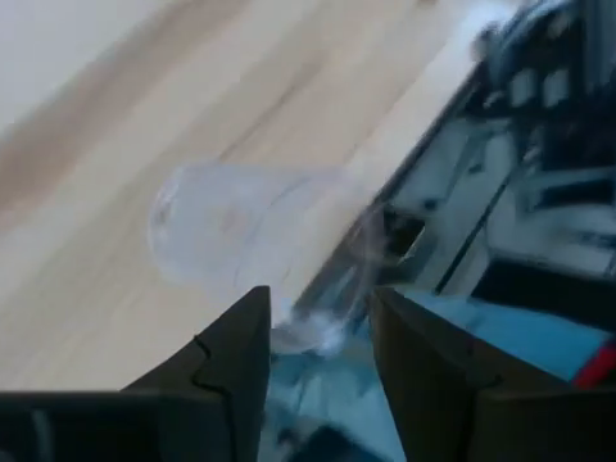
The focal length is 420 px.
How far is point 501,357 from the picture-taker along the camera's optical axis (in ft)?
0.228

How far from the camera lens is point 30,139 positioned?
153mm

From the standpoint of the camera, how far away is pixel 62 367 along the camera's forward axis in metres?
0.179

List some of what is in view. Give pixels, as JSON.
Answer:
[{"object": "glass", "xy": [243, 244]}]

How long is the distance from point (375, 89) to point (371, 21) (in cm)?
4.3

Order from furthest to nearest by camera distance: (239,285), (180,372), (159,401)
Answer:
(239,285) > (180,372) > (159,401)

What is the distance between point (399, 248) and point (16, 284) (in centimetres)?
21.4

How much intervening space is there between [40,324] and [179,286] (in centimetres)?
6.5

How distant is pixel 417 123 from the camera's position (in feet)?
1.099

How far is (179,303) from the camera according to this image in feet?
0.708

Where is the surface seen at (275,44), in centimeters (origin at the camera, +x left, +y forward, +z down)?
(1.8, 22.4, -10.1)

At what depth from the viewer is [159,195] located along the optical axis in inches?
7.71

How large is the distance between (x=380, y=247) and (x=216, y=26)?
168 millimetres

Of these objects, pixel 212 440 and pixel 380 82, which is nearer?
pixel 212 440

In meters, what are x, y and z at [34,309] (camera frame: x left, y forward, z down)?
(0.115, 0.166, 0.033)

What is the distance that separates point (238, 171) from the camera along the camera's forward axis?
0.224 metres

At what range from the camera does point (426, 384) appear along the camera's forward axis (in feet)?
0.244

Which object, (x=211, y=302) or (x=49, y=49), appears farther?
(x=211, y=302)
